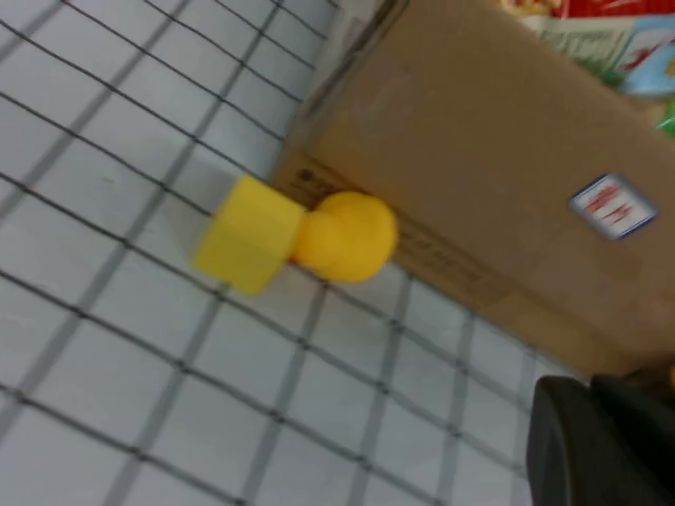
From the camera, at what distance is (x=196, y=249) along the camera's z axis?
1.058 feet

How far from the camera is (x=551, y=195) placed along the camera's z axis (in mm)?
318

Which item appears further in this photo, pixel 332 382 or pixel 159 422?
pixel 332 382

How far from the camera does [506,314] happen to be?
400 mm

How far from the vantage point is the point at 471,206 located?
0.336 m

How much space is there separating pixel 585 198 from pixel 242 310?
17.8 centimetres

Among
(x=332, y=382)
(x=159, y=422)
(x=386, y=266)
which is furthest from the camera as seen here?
(x=386, y=266)

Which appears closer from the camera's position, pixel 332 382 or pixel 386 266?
pixel 332 382

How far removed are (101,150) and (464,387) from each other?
237 millimetres

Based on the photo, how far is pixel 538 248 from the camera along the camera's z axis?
34.9cm

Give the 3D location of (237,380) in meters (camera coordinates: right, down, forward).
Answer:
(-0.044, 0.055, 0.295)

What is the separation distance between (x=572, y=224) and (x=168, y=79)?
243 millimetres

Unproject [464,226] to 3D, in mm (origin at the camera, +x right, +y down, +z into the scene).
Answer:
(72, -19, 348)

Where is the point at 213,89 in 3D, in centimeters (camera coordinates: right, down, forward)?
(-7.4, -10.7, 39.7)

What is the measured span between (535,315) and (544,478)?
0.998 feet

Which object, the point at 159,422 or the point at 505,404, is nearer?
the point at 159,422

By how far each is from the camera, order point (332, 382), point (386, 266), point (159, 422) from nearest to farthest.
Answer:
point (159, 422), point (332, 382), point (386, 266)

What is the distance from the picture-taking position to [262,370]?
0.304m

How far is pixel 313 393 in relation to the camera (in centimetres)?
31.3

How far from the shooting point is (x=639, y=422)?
0.304 feet

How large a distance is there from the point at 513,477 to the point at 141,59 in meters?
0.319

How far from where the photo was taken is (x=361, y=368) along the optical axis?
13.27 inches

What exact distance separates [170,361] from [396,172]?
0.479 feet
